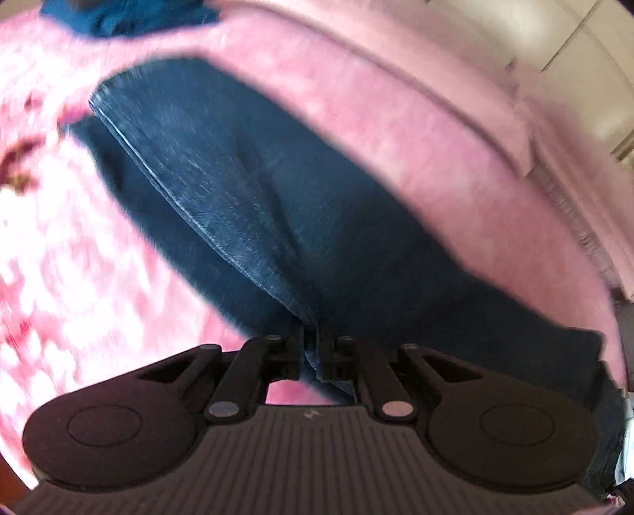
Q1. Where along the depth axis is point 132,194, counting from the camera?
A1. 16.1 cm

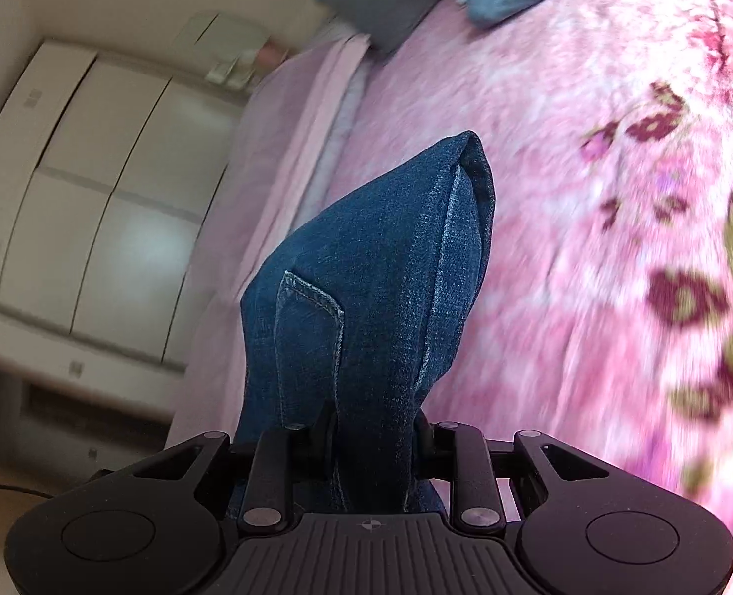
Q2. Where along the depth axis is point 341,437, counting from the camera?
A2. 10.3 cm

